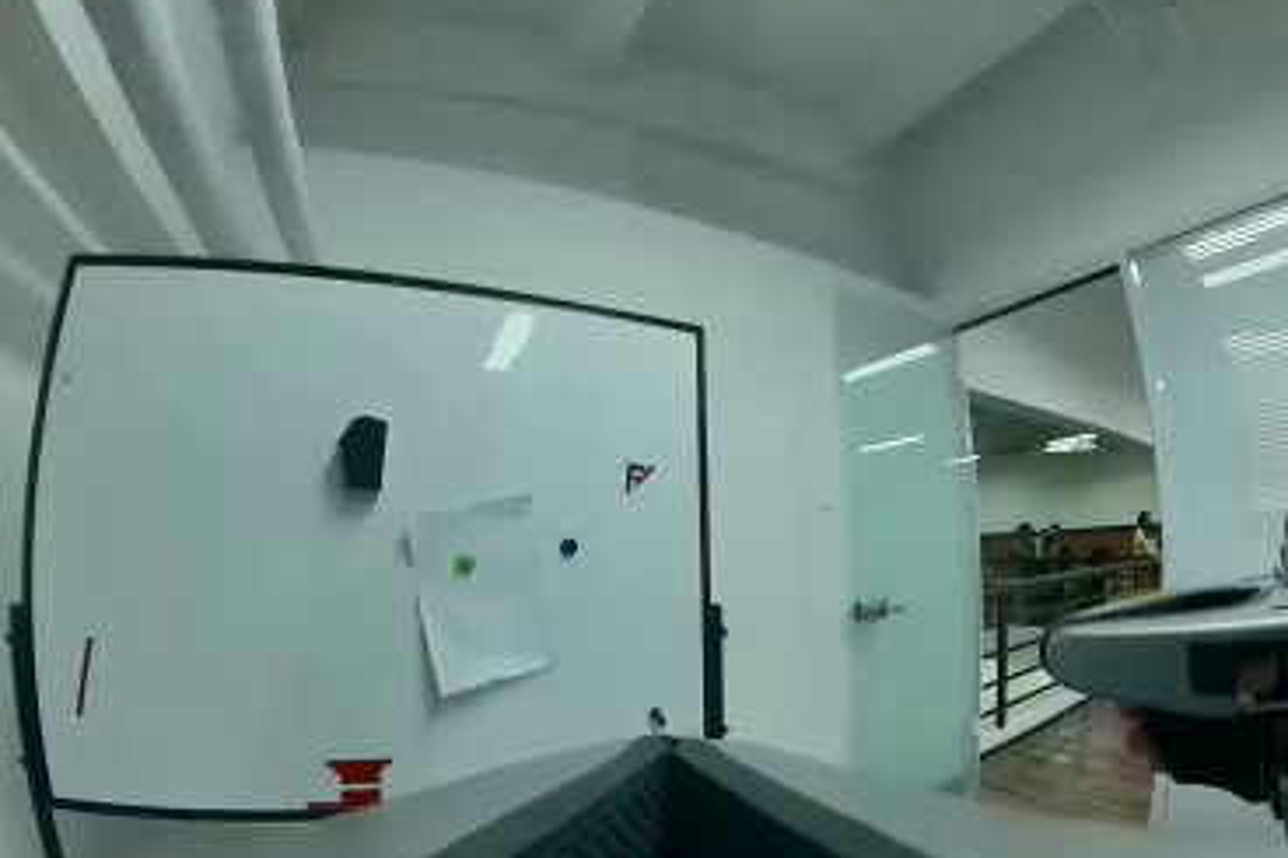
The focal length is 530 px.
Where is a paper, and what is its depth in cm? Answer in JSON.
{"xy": [488, 628], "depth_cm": 83.9}
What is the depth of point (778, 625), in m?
1.899
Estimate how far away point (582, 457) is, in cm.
95.1
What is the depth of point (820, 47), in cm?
210.1
